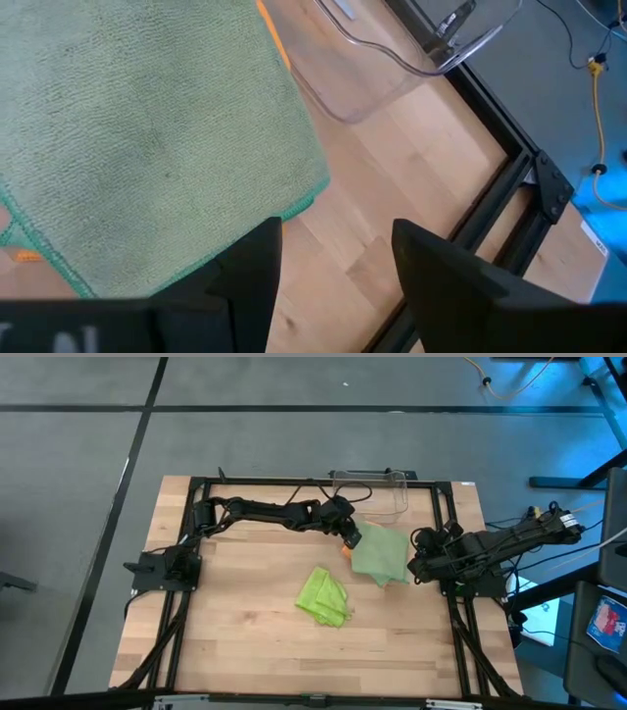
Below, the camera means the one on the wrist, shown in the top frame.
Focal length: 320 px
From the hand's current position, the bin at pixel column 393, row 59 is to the right.
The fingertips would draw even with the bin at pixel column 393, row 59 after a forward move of 26.9 centimetres.
